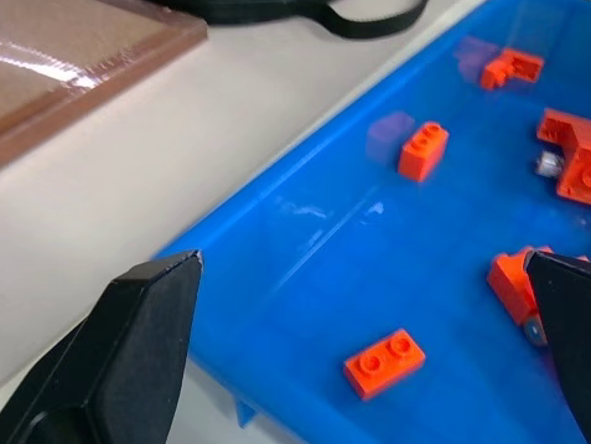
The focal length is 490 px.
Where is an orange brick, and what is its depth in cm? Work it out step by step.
Location: (379, 366)
Endpoints: (352, 383), (415, 344)
Size in the image = √((415 - 352)² + (383 - 344)²) = 74 px
Real size ≈ 2.9 cm
Distance = focal length × real size / size in the image = 490 × 2.9 / 74 = 19.2 cm
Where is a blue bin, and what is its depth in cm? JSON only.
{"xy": [335, 253], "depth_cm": 23.2}
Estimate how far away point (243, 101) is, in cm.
31.5
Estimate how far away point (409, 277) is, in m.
0.23
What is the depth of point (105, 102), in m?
0.30
